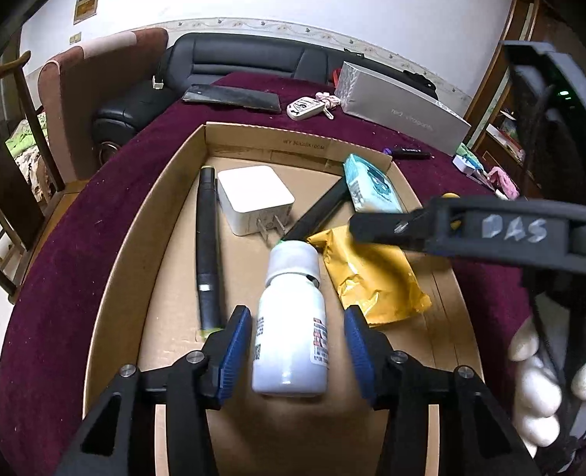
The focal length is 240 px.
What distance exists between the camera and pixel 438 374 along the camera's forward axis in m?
0.06

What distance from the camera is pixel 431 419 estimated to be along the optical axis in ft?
0.32

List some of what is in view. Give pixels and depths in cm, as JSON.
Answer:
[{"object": "key fob", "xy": [305, 106], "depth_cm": 33.4}, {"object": "gold snack packet", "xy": [372, 276], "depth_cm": 12.7}, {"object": "white charger", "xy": [256, 199], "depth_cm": 15.1}, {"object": "white bottle", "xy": [290, 323], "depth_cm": 9.6}, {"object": "silver carton", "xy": [399, 106], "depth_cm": 36.9}, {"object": "dark phone", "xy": [232, 97], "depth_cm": 31.3}]

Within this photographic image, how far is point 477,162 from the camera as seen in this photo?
470 mm

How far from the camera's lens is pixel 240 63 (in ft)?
3.40

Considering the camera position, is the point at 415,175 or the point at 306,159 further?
the point at 415,175

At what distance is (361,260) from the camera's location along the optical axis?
13.1 centimetres

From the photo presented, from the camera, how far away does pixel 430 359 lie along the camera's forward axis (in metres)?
0.13

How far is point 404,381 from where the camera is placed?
5.9cm

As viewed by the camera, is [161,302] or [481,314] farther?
[481,314]

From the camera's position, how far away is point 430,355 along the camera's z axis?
129mm

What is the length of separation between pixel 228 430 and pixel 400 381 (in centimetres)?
8.2

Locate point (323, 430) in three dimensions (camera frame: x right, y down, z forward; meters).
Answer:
(0.015, 0.097, 0.089)

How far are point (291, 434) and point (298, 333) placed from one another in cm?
5.6

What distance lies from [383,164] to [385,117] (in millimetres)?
243

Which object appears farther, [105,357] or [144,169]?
[144,169]

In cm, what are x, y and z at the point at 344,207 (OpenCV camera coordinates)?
(4.5, -2.7, 20.2)

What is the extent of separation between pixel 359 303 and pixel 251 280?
0.212 feet
